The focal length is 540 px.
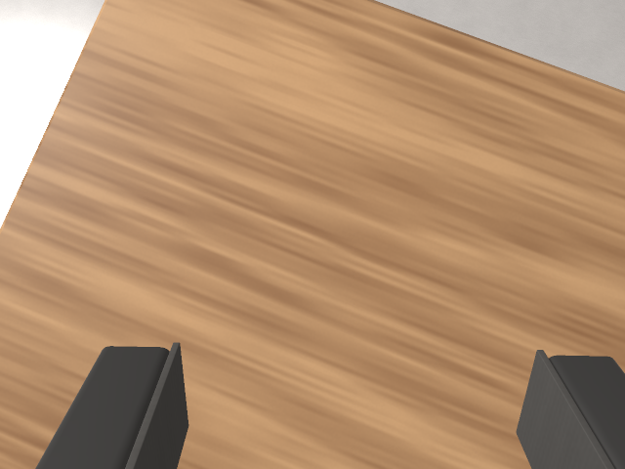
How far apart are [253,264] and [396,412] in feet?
0.20

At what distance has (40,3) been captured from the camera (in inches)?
44.44

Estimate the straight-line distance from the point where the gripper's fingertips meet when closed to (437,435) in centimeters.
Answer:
6.0

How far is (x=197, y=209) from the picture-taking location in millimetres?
164

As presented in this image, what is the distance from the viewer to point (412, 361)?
158mm

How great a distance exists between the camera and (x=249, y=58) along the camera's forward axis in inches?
6.67

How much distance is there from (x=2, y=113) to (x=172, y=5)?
1.12 metres

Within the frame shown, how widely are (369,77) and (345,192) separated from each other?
0.04 meters

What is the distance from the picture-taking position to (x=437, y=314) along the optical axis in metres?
0.16

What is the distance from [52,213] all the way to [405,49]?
121 mm

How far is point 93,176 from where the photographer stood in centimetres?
16.6

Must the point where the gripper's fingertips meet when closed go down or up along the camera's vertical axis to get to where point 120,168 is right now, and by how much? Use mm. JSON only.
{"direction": "up", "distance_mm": 52}

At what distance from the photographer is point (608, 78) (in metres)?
1.09

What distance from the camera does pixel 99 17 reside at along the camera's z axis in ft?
0.56

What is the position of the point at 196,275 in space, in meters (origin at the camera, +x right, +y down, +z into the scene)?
(-0.035, 0.012, 0.162)

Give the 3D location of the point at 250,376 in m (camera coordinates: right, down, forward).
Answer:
(-0.018, 0.042, 0.159)

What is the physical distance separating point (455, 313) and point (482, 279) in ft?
0.04

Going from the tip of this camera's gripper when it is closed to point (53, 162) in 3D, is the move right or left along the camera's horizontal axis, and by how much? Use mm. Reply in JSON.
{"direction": "left", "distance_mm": 89}

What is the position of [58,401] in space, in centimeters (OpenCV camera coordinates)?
(-7.5, 4.9, 15.9)

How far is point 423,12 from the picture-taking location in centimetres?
111.2

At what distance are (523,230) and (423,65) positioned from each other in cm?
5.9

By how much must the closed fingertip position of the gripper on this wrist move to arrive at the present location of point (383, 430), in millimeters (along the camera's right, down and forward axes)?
(12, 26, 47)
